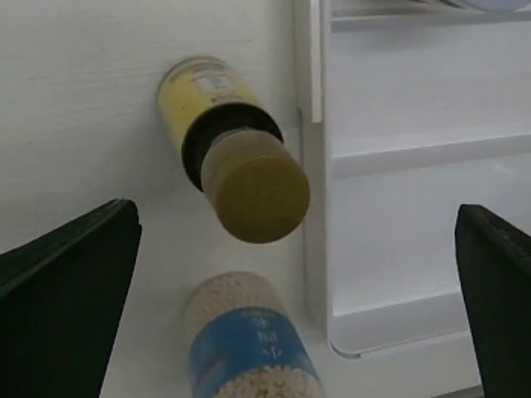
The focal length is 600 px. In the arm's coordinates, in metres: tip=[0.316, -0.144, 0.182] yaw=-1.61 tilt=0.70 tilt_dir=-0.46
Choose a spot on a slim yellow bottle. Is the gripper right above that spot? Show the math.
Slim yellow bottle: pixel (237, 159)
Spot straight below the gripper: (269, 186)
Gap right in the image: about -0.008 m
Gap up in the image: about 0.008 m
Image right, in the arm's axes = (cos(yaw), sin(yaw)) = (cos(-1.61), sin(-1.61)) = (-0.039, -0.999)
Image up, in the arm's axes = (-sin(yaw), cos(yaw)) = (0.999, -0.039)
Move = gap right * image right + gap up * image up = -0.008 * (-0.039, -0.999) + 0.008 * (0.999, -0.039) = (0.008, 0.008) m
New position = tip + move = (0.316, -0.144) + (0.008, 0.008) = (0.324, -0.136) m
Length of the move = sqrt(0.008^2 + 0.008^2) = 0.011 m
Lined up (within 0.02 m)? 0.011 < 0.02, so yes
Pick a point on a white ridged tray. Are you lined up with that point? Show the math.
White ridged tray: pixel (440, 109)
Spot straight below the gripper: (269, 186)
Gap right in the image: about 0.135 m
Gap up in the image: about -0.011 m, after correcting for the viewing angle (in raw pixels, the point is above the landing spot)
Image right, in the arm's axes = (cos(yaw), sin(yaw)) = (cos(-1.61), sin(-1.61)) = (-0.039, -0.999)
Image up, in the arm's axes = (-sin(yaw), cos(yaw)) = (0.999, -0.039)
Move = gap right * image right + gap up * image up = 0.135 * (-0.039, -0.999) + (-0.011) * (0.999, -0.039) = (-0.016, -0.134) m
New position = tip + move = (0.316, -0.144) + (-0.016, -0.134) = (0.300, -0.278) m
Length of the move = sqrt((-0.016)^2 + (-0.134)^2) = 0.135 m
Lined up (within 0.02 m)? 0.135 >= 0.02, so no
